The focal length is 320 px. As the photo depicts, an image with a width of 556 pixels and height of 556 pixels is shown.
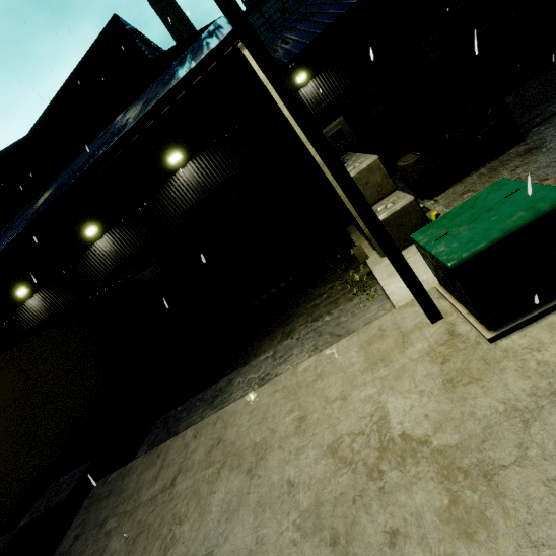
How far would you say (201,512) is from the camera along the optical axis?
4.57 meters

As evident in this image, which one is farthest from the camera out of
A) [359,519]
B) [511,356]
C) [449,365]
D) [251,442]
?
[251,442]

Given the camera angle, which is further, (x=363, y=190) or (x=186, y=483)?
(x=363, y=190)

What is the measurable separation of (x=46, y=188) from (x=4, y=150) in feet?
7.60

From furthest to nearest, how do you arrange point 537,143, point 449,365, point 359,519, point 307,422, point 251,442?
point 537,143
point 251,442
point 307,422
point 449,365
point 359,519

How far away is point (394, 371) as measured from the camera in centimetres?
436

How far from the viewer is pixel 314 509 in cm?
355

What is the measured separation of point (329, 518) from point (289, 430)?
4.70 feet

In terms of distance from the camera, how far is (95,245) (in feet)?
47.0

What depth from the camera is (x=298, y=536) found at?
3.44 metres

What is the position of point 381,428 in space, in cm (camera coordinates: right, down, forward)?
(119, 172, 380)

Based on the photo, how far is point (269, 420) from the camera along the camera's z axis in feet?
17.1

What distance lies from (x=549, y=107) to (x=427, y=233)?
7434mm

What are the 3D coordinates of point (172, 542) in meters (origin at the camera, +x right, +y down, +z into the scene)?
(-1.41, 3.53, 4.48)

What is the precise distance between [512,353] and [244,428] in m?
4.00

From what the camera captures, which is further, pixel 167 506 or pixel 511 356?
pixel 167 506

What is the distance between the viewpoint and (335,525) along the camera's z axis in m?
3.29

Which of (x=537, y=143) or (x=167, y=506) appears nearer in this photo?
(x=167, y=506)

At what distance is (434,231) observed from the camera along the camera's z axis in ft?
14.1

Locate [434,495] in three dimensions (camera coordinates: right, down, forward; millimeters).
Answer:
(1370, 1899, 2938)

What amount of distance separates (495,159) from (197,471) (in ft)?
30.4

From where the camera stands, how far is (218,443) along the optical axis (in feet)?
18.3

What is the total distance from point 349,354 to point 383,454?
1.81m
